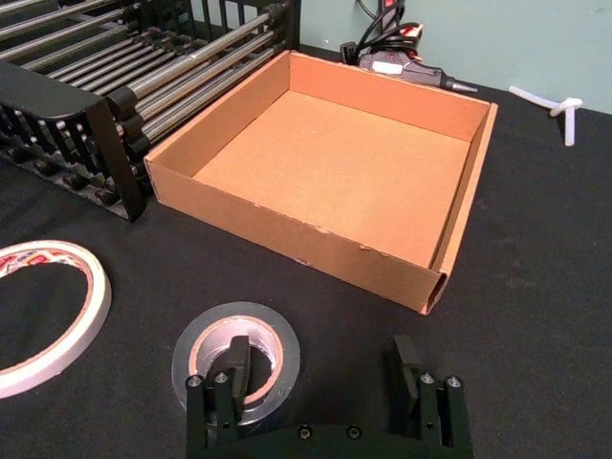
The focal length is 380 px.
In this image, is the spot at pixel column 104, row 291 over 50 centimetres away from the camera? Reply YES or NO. NO
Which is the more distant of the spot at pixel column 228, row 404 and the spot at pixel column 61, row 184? The spot at pixel column 61, row 184
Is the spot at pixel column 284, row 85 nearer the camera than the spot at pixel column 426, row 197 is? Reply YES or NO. NO
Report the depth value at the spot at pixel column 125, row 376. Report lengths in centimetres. 18.9 centimetres
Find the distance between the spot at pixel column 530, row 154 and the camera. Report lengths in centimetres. 33.2 centimetres
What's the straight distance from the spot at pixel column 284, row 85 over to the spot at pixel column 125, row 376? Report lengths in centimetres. 29.8 centimetres
